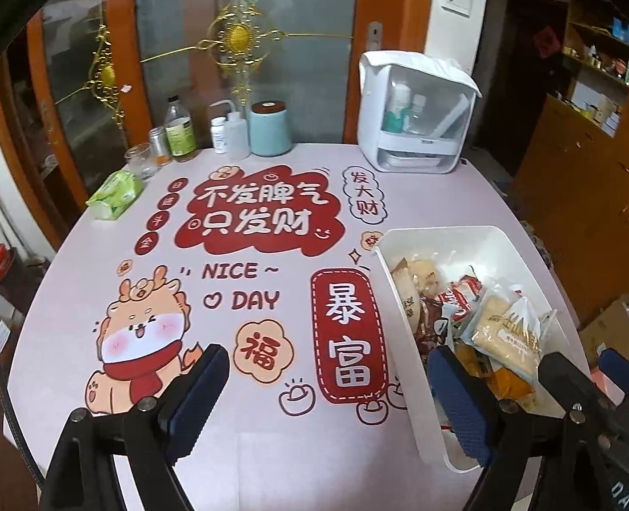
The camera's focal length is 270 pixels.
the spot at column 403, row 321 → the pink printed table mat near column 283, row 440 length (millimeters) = 196
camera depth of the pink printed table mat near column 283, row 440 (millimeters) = 261
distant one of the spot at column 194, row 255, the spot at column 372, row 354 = spot at column 194, row 255
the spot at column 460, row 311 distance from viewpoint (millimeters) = 330
